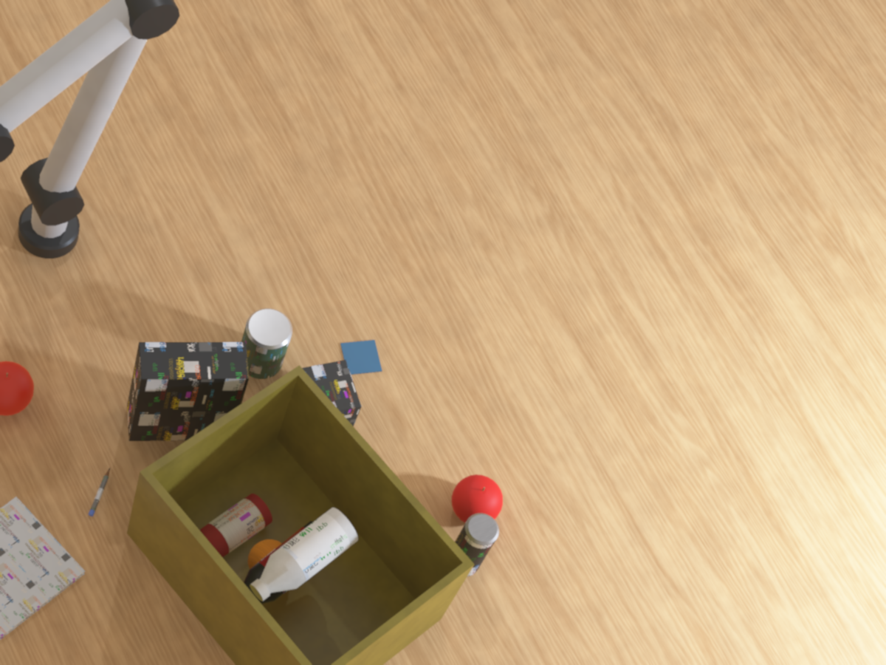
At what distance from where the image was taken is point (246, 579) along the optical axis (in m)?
2.90

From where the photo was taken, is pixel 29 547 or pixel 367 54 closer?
pixel 29 547

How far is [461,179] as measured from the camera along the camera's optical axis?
3458 mm

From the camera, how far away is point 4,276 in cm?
316.4

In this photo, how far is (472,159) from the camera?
3485 mm

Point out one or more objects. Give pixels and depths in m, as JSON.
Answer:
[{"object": "tile", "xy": [361, 357], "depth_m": 3.236}, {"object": "bottle", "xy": [306, 554], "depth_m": 2.843}]

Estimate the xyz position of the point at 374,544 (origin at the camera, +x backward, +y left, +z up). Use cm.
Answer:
(-305.4, 10.6, -32.9)

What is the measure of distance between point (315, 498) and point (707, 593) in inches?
25.61

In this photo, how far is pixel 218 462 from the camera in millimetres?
3005

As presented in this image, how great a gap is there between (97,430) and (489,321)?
0.69 m

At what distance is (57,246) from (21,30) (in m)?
0.46

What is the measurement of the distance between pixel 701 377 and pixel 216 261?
0.85 m

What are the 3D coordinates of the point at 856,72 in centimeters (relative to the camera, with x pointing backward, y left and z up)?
(-379.1, -79.7, 50.0)

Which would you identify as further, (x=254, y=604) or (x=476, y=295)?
(x=476, y=295)

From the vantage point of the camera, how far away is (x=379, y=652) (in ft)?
9.42

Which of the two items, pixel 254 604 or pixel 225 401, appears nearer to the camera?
pixel 254 604

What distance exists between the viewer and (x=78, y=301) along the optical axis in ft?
10.41

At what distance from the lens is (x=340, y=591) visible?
302.4 cm
